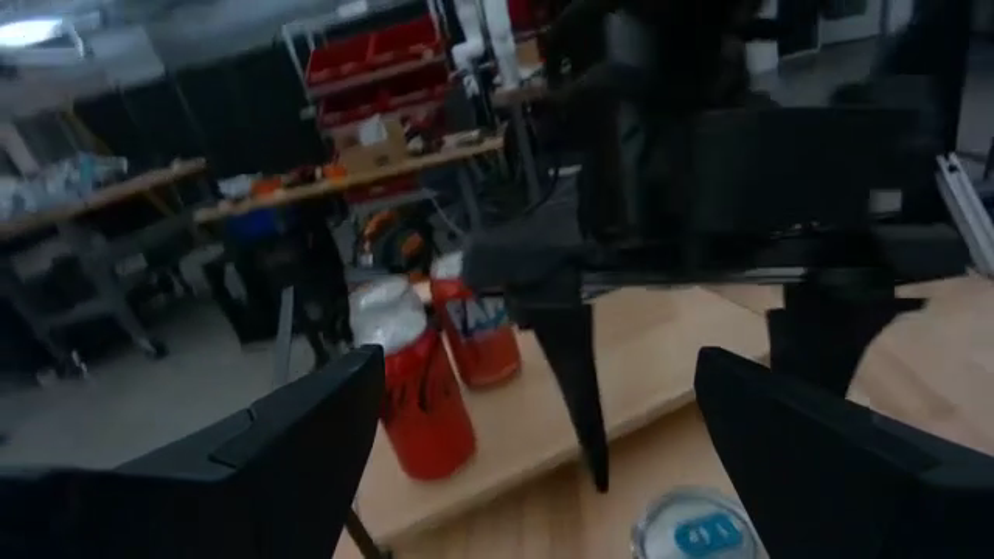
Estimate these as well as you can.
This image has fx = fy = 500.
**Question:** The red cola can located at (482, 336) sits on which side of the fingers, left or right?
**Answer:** left

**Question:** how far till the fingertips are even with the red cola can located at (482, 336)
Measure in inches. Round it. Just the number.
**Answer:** 13

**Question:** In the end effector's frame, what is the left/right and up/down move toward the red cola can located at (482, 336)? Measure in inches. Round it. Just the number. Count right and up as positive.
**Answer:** (-1, -6)

